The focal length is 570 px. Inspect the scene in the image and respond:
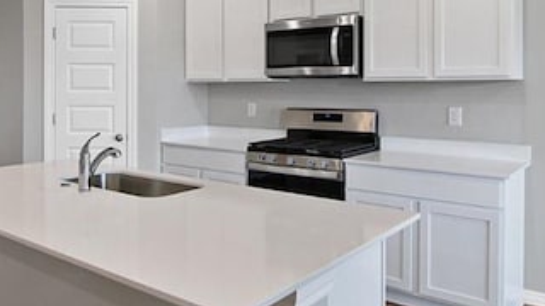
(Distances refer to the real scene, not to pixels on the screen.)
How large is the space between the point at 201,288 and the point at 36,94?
11.9ft

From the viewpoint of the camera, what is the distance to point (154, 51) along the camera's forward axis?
4.57 metres

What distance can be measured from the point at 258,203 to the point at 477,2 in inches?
80.2

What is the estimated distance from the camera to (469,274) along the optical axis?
10.9ft

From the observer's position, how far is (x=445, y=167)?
3425mm

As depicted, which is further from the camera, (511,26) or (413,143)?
(413,143)

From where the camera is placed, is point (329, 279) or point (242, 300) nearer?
point (242, 300)

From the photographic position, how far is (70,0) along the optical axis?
4381 mm

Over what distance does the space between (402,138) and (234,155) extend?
1.18 meters

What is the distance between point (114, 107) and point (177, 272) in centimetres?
337

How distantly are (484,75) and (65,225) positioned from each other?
8.59 feet

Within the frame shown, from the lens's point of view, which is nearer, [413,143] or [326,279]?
[326,279]

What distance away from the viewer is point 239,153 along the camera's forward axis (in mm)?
4193

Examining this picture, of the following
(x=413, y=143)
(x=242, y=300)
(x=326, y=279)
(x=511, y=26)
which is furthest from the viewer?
(x=413, y=143)

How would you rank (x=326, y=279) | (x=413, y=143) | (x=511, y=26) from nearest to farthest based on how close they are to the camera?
(x=326, y=279) → (x=511, y=26) → (x=413, y=143)

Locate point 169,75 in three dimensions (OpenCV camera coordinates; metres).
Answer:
(-0.87, -0.65, 4.70)

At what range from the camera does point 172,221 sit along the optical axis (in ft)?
6.24

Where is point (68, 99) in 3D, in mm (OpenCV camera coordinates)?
(-1656, -436, 4442)

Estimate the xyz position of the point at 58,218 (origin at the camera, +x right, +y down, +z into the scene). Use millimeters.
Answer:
(-748, 231, 1914)

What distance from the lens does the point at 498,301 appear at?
10.6 ft

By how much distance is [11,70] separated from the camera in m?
4.45

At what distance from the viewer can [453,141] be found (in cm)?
394

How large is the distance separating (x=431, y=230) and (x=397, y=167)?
40cm
